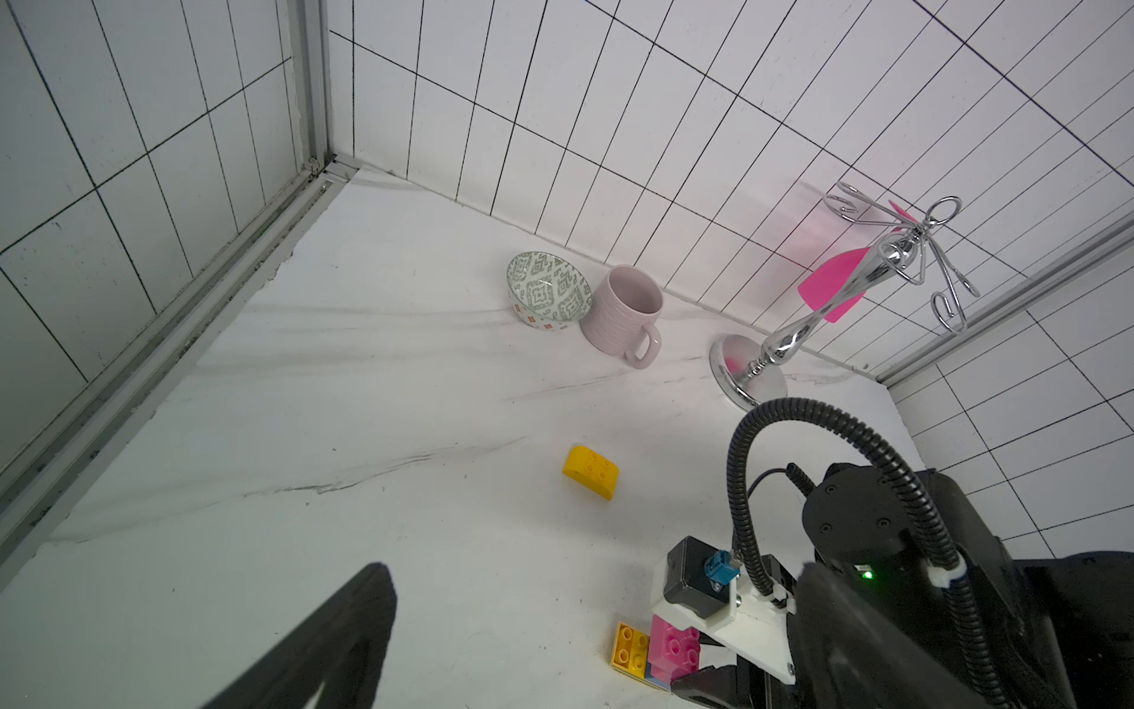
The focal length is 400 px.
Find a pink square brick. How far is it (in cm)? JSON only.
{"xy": [674, 651], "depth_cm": 30.0}
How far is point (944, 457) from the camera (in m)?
0.766
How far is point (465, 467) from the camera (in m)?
0.399
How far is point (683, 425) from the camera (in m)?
0.562
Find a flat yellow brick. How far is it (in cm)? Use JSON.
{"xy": [630, 651], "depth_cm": 35.3}
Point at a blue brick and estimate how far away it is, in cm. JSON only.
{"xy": [660, 683], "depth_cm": 32.4}
